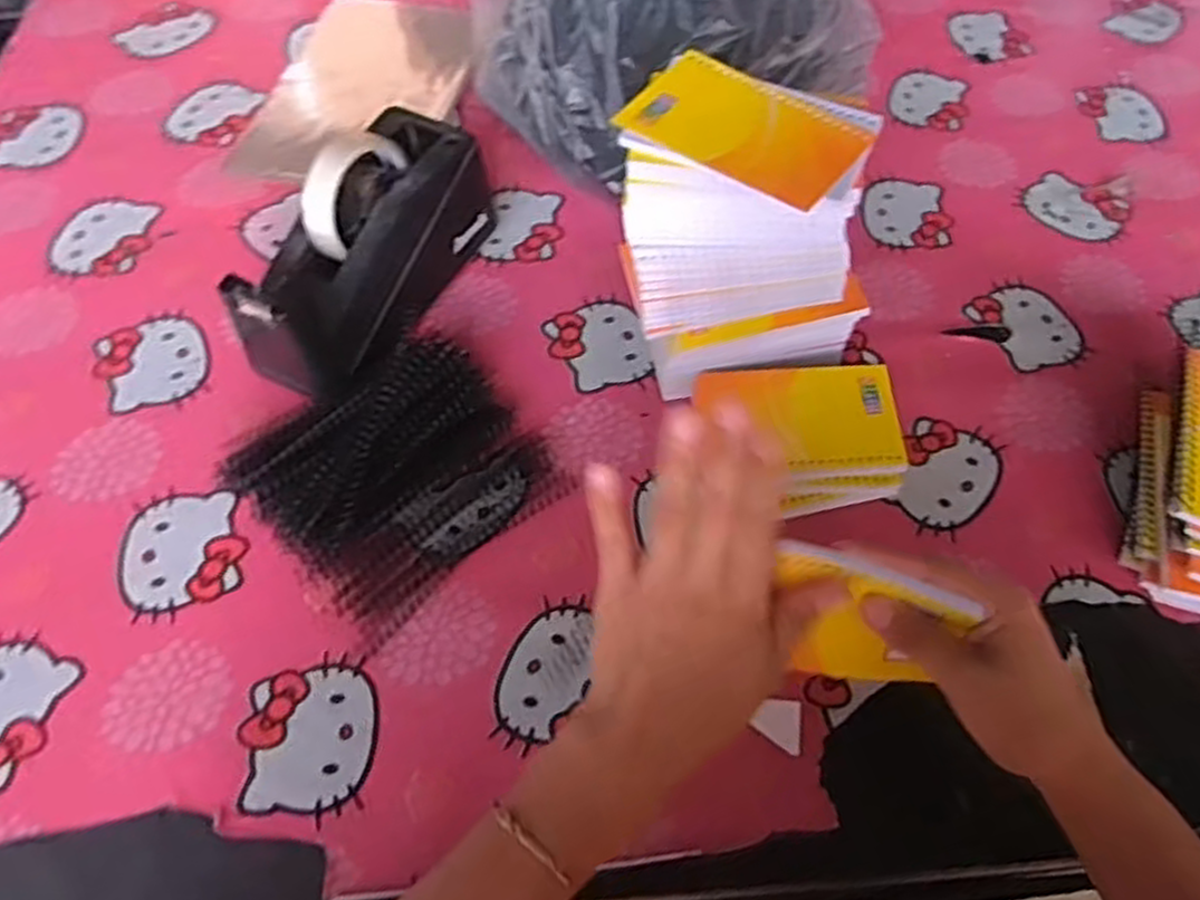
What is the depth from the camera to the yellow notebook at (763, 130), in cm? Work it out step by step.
Edge pixels: (638, 93), (857, 172)
True span across the line of sight ≈ 13.2 cm
Span in the image = √((857 − 638)² + (172 − 93)²) = 233 px
Focal length ≈ 860 px
Distance from the camera = focal length × true span / span in the image = 860 × 13.2 / 233 = 48.7 cm
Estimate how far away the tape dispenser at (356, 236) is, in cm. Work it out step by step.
Edge pixels: (461, 127), (259, 374)
True span across the line of sight ≈ 22.0 cm
Span in the image = √((461 − 259)² + (374 − 127)²) = 319 px
Distance from the camera = focal length × true span / span in the image = 860 × 22.0 / 319 = 59.3 cm
